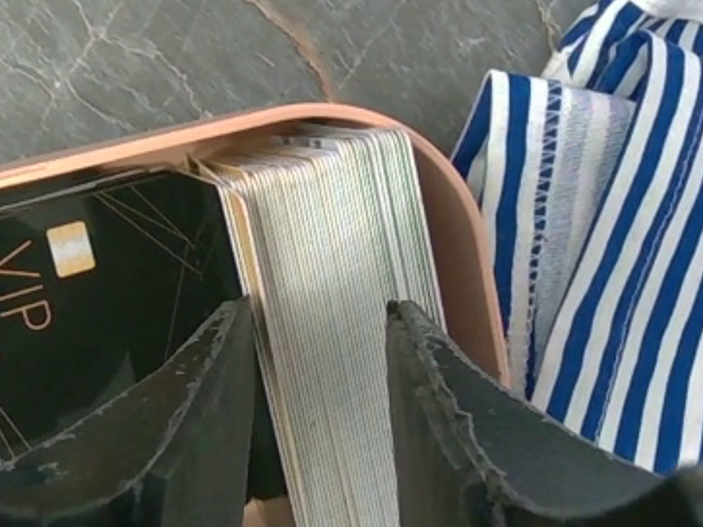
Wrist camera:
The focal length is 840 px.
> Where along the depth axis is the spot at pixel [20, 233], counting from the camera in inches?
7.0 in
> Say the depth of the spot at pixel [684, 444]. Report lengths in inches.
7.9 in
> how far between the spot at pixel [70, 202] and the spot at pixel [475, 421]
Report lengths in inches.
4.7 in
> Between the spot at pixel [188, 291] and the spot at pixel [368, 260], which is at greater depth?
the spot at pixel [188, 291]
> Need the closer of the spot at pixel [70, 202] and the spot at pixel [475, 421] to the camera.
the spot at pixel [475, 421]
